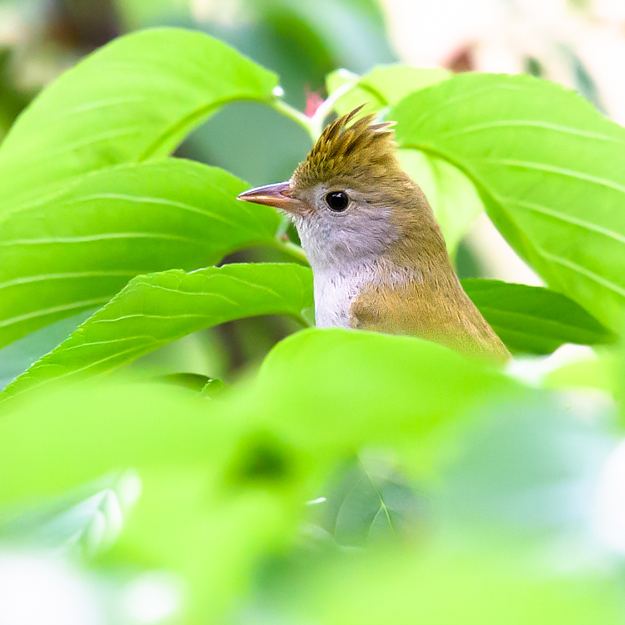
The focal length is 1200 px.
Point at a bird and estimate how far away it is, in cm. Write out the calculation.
Pixel: (377, 242)
Edges: (311, 150), (497, 362)
Span in pixels = √((497 − 311)² + (362 − 150)²) = 282 px
Real span ≈ 4.6 cm
Distance = focal length × real span / span in pixels = 1200 × 4.6 / 282 = 19.6 cm
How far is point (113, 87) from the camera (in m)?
0.156
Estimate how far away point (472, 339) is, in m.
0.165
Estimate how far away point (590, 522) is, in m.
0.086
